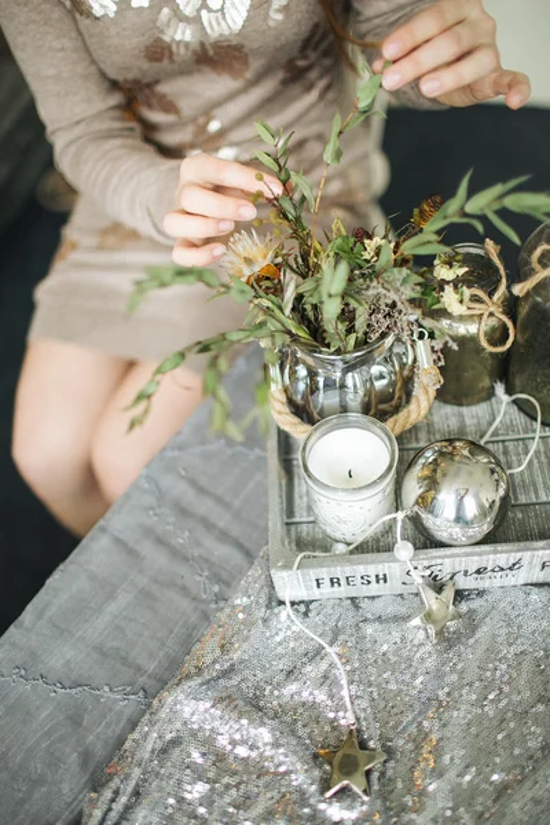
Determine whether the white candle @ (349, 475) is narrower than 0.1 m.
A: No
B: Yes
B
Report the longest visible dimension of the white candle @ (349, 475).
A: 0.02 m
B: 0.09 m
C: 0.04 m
B
